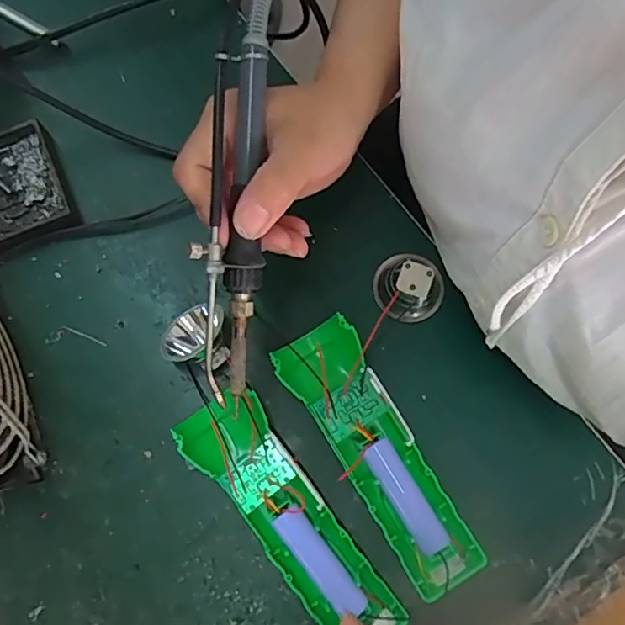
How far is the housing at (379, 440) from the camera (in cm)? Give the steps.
Edge pixels: (304, 335), (455, 588)
True size ≈ 17.0 cm
Apparent size = sqrt((455 - 304)^2 + (588 - 335)^2) = 295 px
Focal length ≈ 550 px
Distance from the camera = focal length * true size / apparent size = 550 * 17.0 / 295 = 31.7 cm
